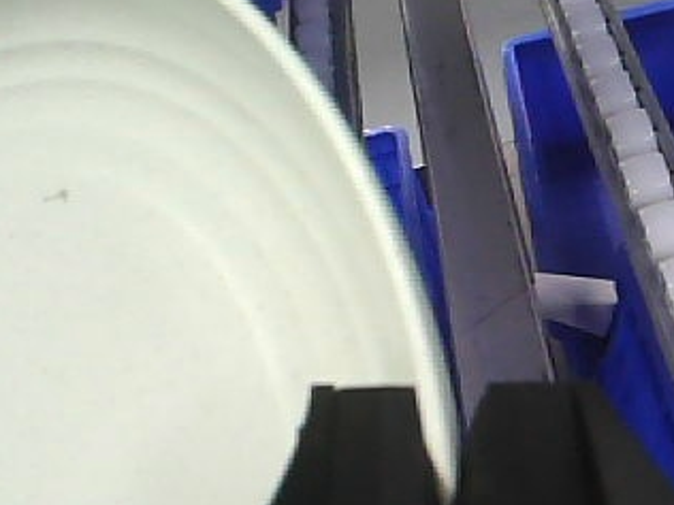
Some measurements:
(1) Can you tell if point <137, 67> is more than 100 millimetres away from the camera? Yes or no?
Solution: Yes.
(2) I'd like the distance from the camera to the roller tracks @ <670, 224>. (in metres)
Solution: 0.487 metres.
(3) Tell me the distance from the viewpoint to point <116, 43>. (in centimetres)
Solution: 19.3 centimetres.
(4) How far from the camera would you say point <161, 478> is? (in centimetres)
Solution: 19.9 centimetres.
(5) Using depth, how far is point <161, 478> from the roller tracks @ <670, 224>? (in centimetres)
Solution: 34.8 centimetres.
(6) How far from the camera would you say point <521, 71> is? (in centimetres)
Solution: 129.8 centimetres.
